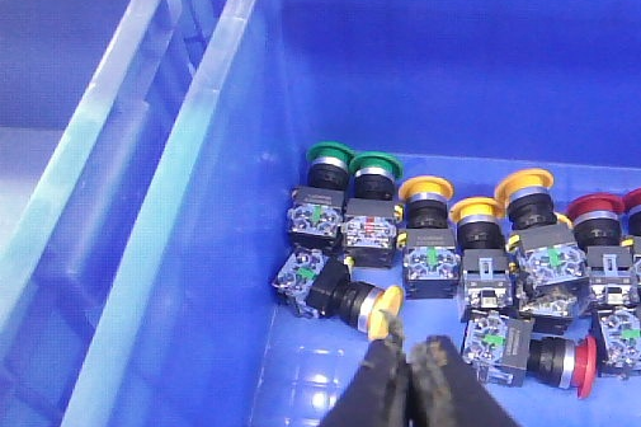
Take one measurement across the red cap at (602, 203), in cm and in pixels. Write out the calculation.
Real size ≈ 3.5 cm
Opposite edges: (568, 208), (622, 201)
Size in pixels = sqrt((622 - 568)^2 + (208 - 201)^2) = 54 px
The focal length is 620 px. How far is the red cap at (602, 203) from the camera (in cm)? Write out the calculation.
Depth = focal length * real size / size in pixels = 620 * 3.5 / 54 = 40.2 cm
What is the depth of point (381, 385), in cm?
10.1
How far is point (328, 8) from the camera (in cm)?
37.6
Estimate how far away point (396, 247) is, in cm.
42.2
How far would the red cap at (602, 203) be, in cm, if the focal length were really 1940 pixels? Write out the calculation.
Depth = focal length * real size / size in pixels = 1940 * 3.5 / 54 = 125.7 cm
